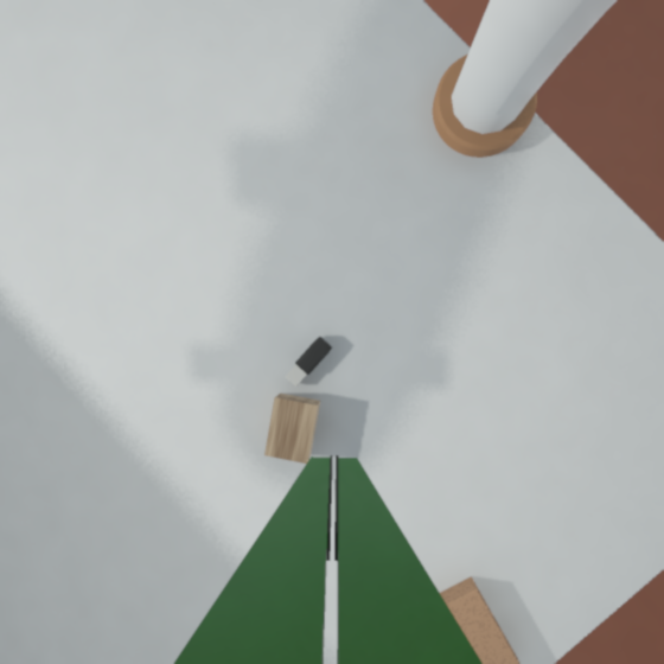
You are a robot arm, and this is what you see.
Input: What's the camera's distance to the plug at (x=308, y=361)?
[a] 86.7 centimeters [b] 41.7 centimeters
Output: b
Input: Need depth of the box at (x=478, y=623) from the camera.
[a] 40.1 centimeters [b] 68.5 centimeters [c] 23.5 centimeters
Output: a
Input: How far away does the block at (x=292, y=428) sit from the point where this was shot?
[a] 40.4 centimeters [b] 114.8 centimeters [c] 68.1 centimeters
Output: a
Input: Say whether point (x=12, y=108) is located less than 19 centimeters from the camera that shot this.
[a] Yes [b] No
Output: b
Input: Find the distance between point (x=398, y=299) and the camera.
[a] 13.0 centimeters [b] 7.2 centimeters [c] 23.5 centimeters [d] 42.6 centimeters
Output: d
